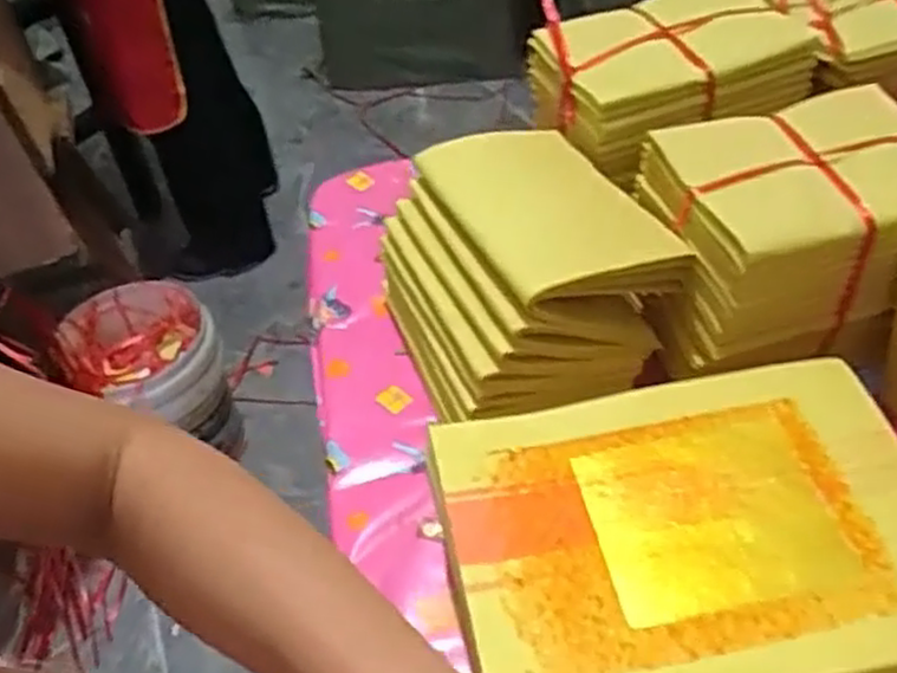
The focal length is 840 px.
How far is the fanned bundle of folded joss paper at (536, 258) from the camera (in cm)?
54.6
